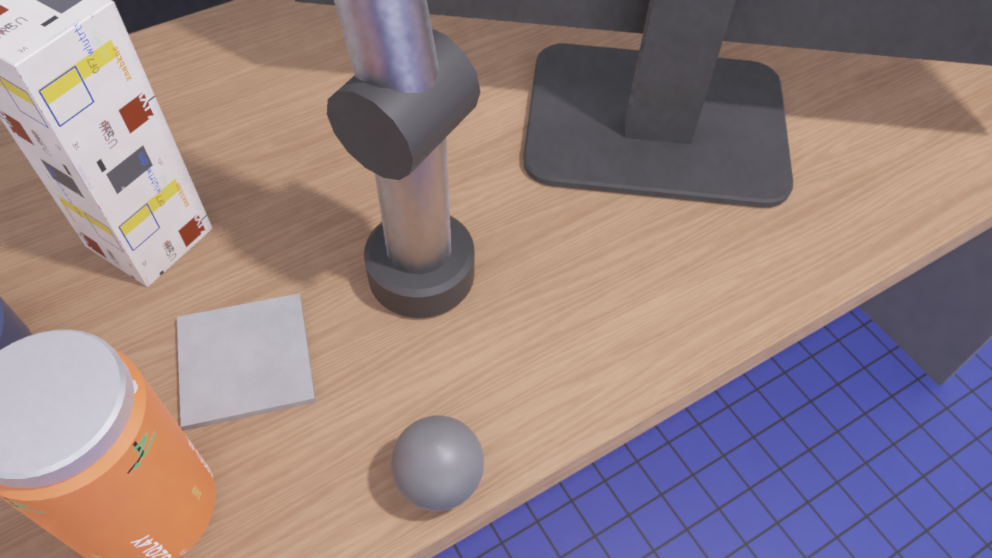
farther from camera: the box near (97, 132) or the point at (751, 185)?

The point at (751, 185) is more distant.

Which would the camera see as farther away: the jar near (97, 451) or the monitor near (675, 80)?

That's the monitor.

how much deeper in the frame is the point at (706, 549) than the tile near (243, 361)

Close to 59.0 centimetres.

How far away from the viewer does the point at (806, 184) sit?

Depth: 66.2 centimetres.

